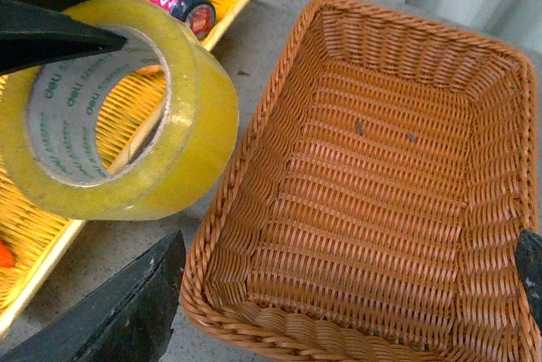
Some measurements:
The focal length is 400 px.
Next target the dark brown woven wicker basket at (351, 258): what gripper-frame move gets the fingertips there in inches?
right by 1.0 in, down by 6.6 in, forward by 6.3 in
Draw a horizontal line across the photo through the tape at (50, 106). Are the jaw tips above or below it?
below
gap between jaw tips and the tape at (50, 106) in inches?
7.1 in
